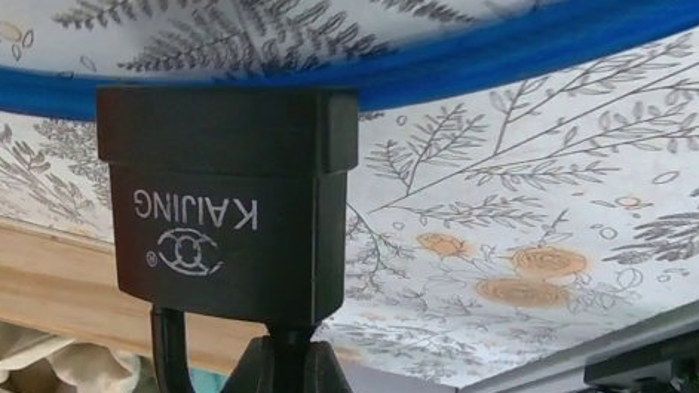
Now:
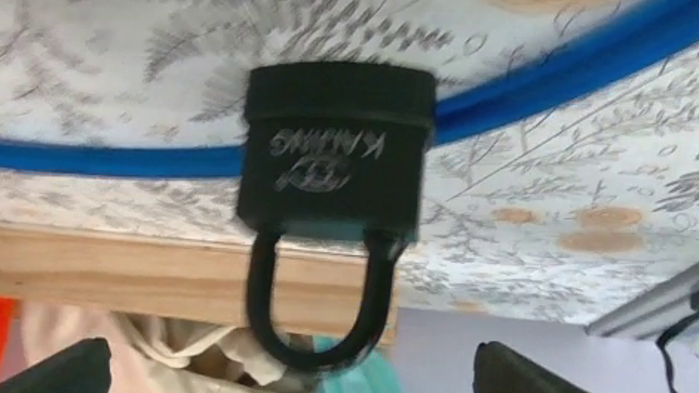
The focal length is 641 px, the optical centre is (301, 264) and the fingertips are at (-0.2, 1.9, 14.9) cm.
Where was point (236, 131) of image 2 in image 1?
[116, 56]
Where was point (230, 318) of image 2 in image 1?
[71, 328]
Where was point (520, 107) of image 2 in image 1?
[508, 68]
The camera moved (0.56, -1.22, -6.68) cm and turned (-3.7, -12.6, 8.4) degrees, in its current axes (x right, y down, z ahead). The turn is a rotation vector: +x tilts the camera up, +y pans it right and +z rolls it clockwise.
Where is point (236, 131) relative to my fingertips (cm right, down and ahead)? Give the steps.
Match in image 1: (116, 56)
Lens distortion: small
Without the rotation = (116, 56) rotated by (3.7, 12.6, -8.4) degrees = (229, 38)
Disparity in y = 38 - 131 = -93 px
Pixels from centre = 38 - 264 = -226 px
Depth = (focal length · move down - pixels from centre · move ahead) / disparity = (641 · (-1.22) - (-226) · (-6.68)) / (-93) = (-782.02 - 1509.68) / (-93) = -2291.7 / (-93) = 24.6 cm
Right of the camera = (x - centre x) · depth / focal length = (236 - 301) · 24.6 / 641 = -2.5 cm
Down from the camera = (y - centre y) · depth / focal length = (131 - 264) · 24.6 / 641 = -5.1 cm
Offset = (right, down, depth) - fingertips = (-2.5, -5.1, 24.6) - (-0.2, 1.9, 14.9) = (-2.3, -7.0, 9.7) cm
Between the fingers? no
